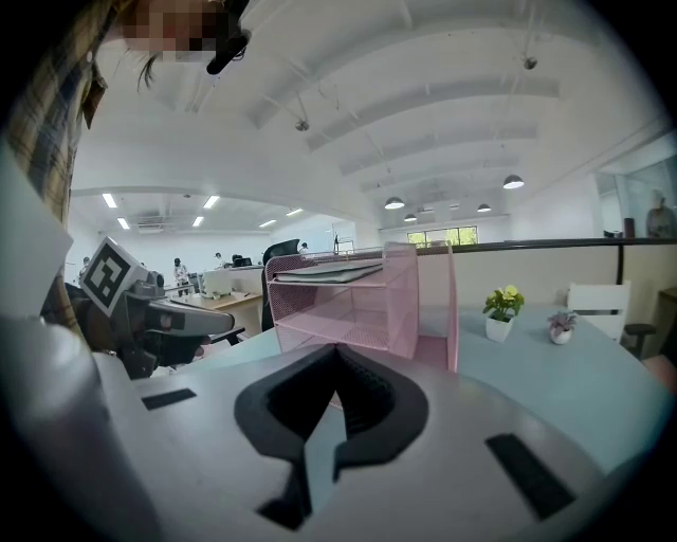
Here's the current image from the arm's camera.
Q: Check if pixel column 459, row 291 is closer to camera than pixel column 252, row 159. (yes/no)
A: yes
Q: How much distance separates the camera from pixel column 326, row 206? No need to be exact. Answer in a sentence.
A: Pixel column 326, row 206 sits about 3.9 m away.
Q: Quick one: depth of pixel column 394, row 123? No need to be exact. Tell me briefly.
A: Somewhere near 2.4 m.
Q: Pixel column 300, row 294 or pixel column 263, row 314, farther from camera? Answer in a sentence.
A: That would be pixel column 263, row 314.
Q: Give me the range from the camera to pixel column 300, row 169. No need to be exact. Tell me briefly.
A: Estimated at 3.2 m.
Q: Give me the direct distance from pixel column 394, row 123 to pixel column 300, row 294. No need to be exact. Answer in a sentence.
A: I'd say 3.8 m.
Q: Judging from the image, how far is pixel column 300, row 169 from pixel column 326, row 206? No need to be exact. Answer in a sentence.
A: The distance is about 1.1 m.
